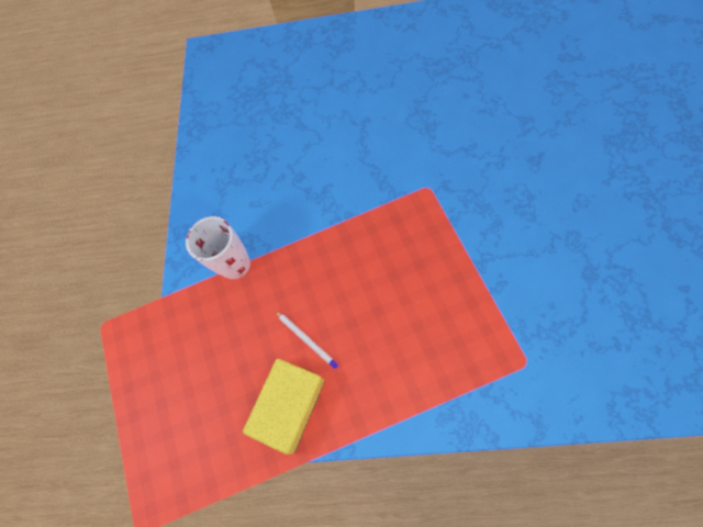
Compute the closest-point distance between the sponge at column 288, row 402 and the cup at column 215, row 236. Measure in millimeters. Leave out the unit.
156

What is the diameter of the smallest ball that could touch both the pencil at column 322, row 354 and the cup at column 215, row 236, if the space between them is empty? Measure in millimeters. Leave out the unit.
86

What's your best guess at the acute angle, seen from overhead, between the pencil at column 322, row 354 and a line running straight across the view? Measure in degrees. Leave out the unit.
42

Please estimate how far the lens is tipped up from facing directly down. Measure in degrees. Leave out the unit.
23

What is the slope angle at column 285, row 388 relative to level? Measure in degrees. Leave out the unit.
0

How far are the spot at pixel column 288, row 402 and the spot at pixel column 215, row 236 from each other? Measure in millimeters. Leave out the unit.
281

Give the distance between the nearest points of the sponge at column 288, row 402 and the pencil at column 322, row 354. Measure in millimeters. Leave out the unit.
21

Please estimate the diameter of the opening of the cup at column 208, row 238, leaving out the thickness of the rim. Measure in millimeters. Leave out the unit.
63

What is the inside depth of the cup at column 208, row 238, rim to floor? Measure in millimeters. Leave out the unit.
103

